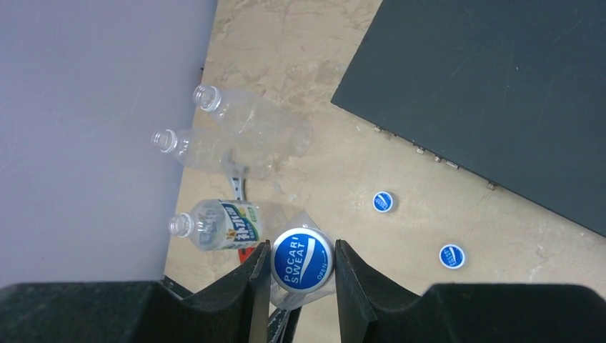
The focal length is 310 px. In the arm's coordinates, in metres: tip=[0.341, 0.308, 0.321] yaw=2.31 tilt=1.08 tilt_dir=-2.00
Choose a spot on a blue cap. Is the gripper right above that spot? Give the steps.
Blue cap: pixel (451, 251)
Spot straight below the gripper: (447, 244)
Gap right in the image ≈ 0.007 m
Gap up in the image ≈ -0.009 m
Image right, in the arm's axes = (cos(yaw), sin(yaw)) = (cos(2.31), sin(2.31)) = (-0.674, 0.739)
Image up, in the arm's axes = (-sin(yaw), cos(yaw)) = (-0.739, -0.674)
Move = gap right × image right + gap up × image up = 0.007 × (-0.674, 0.739) + (-0.009) × (-0.739, -0.674) = (0.002, 0.011) m
Target = tip + move = (0.341, 0.308) + (0.002, 0.011) = (0.343, 0.319) m
Length of the move = √(0.002² + 0.011²) = 0.011 m
Lined up (within 0.02 m)? 0.011 < 0.02, so yes
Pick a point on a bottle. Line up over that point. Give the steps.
Bottle: pixel (246, 114)
Spot straight below the gripper: (447, 244)
Gap right in the image ≈ -0.196 m
Gap up in the image ≈ 0.166 m
Image right, in the arm's axes = (cos(yaw), sin(yaw)) = (cos(2.31), sin(2.31)) = (-0.674, 0.739)
Image up, in the arm's axes = (-sin(yaw), cos(yaw)) = (-0.739, -0.674)
Move = gap right × image right + gap up × image up = -0.196 × (-0.674, 0.739) + 0.166 × (-0.739, -0.674) = (0.009, -0.257) m
Target = tip + move = (0.341, 0.308) + (0.009, -0.257) = (0.350, 0.051) m
Length of the move = √(0.009² + (-0.257)²) = 0.257 m
Lined up before moving (within 0.02 m)? 0.257 ≥ 0.02, so no
